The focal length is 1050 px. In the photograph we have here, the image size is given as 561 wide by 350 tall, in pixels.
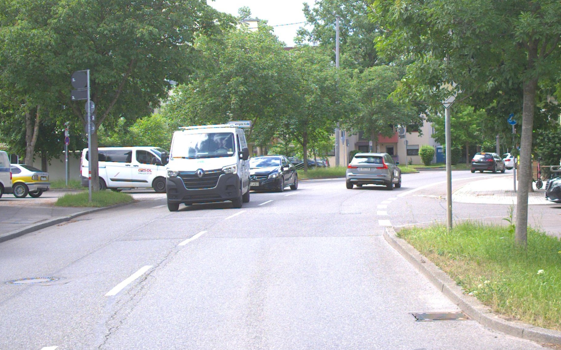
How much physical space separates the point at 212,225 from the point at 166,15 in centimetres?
1439

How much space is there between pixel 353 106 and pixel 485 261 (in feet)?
180

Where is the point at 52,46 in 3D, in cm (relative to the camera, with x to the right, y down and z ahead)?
(-697, -391, 3207)

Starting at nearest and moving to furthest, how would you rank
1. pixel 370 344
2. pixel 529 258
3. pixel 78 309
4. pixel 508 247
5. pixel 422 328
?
pixel 370 344 < pixel 422 328 < pixel 78 309 < pixel 529 258 < pixel 508 247

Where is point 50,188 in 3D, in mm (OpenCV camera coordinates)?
(-9330, 562, 42580)

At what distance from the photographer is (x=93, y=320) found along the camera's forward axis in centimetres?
946

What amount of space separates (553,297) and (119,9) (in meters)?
29.9

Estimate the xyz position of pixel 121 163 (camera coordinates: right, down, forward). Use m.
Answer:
(-6.83, -0.50, 44.91)

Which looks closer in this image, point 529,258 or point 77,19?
point 529,258

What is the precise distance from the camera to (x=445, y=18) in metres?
11.4

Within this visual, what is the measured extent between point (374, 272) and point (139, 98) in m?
25.5

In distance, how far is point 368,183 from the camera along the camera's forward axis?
4098cm

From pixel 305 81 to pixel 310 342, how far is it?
5077cm

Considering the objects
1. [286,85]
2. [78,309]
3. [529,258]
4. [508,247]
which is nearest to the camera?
[78,309]

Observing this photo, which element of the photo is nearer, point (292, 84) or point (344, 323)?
point (344, 323)

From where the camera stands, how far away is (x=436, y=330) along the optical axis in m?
8.91

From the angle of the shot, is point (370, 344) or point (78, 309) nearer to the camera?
point (370, 344)

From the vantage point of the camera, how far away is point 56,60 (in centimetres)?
3369

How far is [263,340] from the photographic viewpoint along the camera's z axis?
8401 millimetres

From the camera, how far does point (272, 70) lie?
56843 millimetres

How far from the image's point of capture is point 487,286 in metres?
10.5

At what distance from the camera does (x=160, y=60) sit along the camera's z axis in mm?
36356

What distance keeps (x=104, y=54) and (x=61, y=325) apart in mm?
25006
